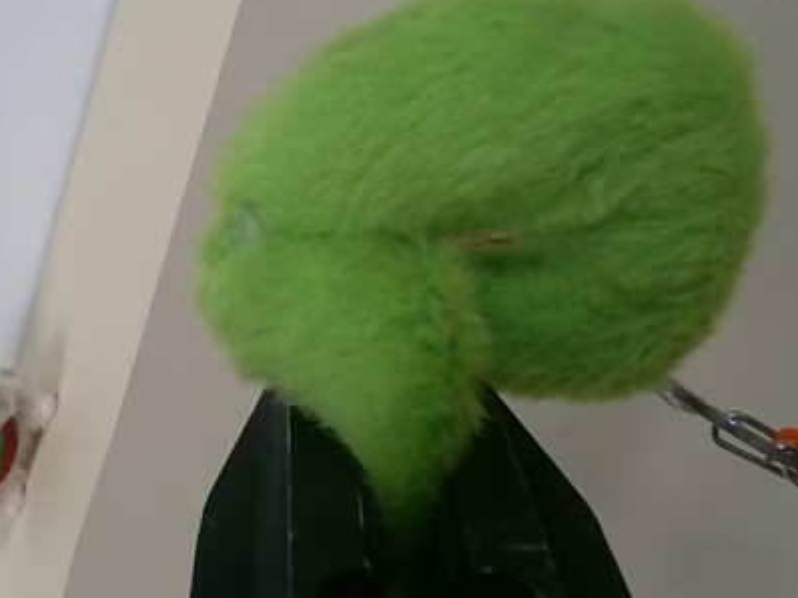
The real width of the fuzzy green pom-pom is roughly 6 cm.
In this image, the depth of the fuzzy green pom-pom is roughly 7 cm.
